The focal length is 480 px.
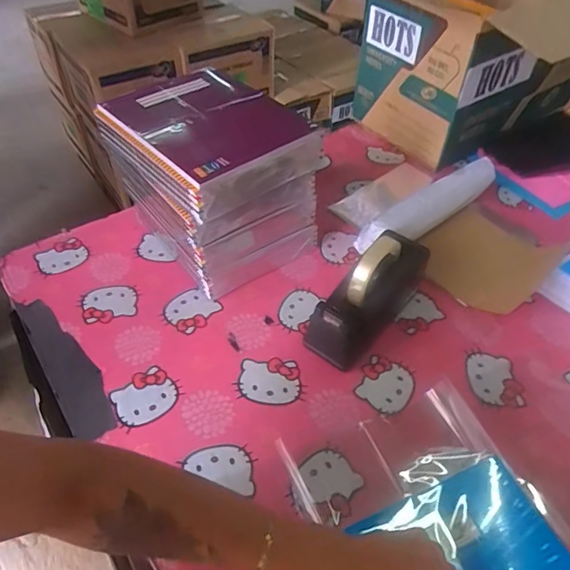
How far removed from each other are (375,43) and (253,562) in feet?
3.295

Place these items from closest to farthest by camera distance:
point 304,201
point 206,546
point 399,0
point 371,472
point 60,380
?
point 206,546, point 371,472, point 60,380, point 304,201, point 399,0

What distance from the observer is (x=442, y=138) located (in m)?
0.997

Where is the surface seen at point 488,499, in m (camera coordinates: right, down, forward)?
(0.209, 0.220, 0.490)

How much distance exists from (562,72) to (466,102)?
0.328 m

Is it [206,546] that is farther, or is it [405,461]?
[405,461]

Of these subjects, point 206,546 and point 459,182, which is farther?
point 459,182

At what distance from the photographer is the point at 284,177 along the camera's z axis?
2.144 feet

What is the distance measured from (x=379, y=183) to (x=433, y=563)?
0.766 m

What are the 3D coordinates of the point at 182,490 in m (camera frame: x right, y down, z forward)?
(-0.081, 0.163, 0.379)

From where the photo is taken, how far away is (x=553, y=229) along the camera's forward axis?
942mm

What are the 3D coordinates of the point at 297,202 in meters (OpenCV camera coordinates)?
(0.019, -0.127, 0.738)

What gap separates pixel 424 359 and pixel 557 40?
0.729 metres

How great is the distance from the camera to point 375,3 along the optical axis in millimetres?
983

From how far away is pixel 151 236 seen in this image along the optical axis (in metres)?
0.852

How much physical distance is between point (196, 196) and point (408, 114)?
0.653 m

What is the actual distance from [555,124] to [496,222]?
1.508ft

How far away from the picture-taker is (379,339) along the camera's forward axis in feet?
2.274

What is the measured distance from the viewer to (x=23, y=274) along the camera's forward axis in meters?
0.786

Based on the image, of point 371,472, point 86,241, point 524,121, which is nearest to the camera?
point 371,472

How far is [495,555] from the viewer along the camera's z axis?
45.8cm

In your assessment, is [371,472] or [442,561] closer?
[442,561]

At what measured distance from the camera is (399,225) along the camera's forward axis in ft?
2.621
